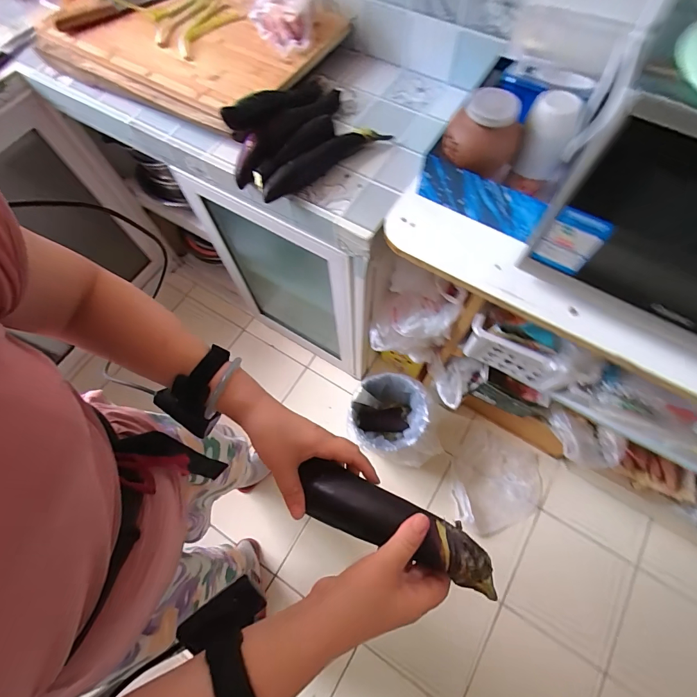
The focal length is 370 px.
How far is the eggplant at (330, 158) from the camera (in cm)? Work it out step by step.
Edge pixels: (262, 196), (375, 132)
Actual size: about 22.4 cm
Size in the image = sqrt((375 - 262)^2 + (196 - 132)^2) = 130 px
Depth = focal length * actual size / size in the image = 370 * 22.4 / 130 = 63.8 cm
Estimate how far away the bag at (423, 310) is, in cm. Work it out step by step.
Edge pixels: (412, 263), (377, 352)
Actual size: about 22.6 cm
Size in the image = sqrt((412 - 377)^2 + (352 - 263)^2) = 96 px
Depth = focal length * actual size / size in the image = 370 * 22.6 / 96 = 87.1 cm
